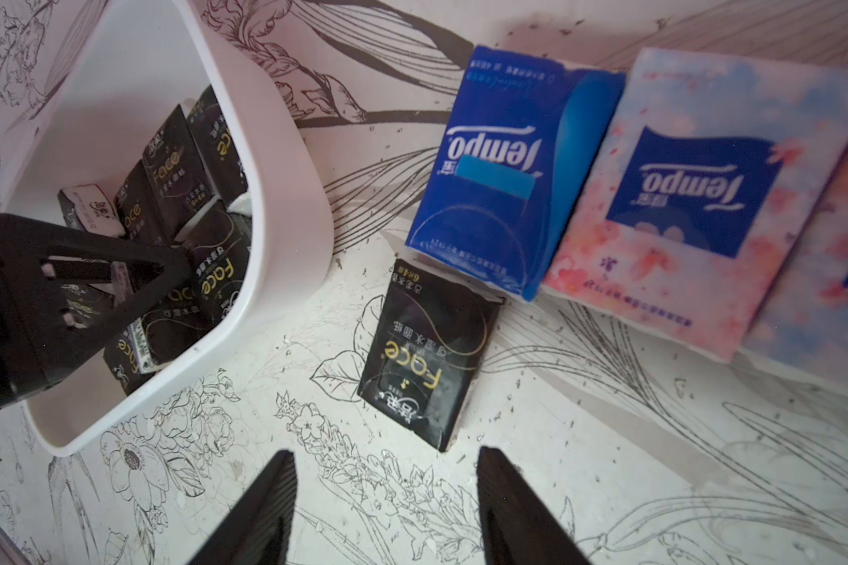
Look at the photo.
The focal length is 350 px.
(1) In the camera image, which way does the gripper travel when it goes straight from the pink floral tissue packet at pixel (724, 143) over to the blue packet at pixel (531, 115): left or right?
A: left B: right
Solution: A
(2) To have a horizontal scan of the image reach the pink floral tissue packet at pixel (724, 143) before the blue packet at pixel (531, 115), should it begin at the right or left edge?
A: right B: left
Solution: A
